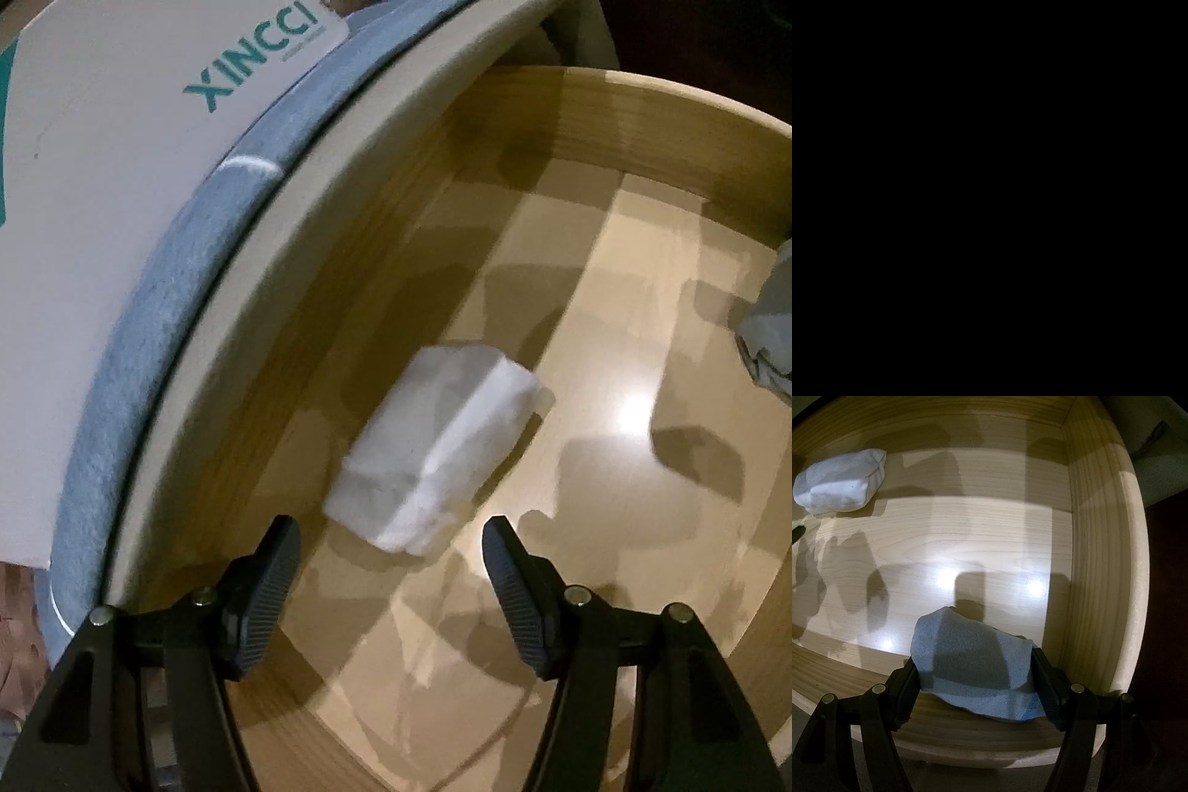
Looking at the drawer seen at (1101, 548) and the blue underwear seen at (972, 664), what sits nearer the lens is the blue underwear.
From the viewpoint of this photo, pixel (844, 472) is 9.1 cm away.
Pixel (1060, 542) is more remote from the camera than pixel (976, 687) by 5.3 cm.
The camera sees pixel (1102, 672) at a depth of 9.5 cm.
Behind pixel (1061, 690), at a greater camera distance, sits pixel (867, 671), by 6.6 cm.
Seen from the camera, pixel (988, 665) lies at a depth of 9.4 cm.
